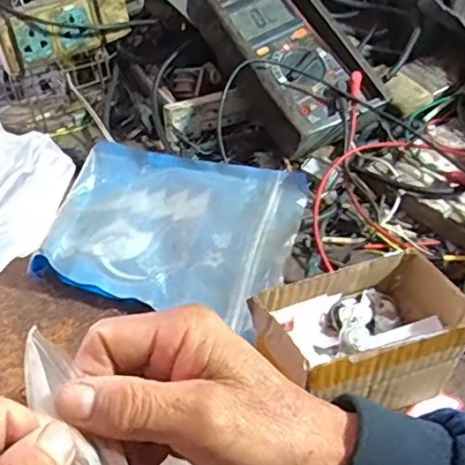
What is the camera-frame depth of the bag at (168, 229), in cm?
47.4
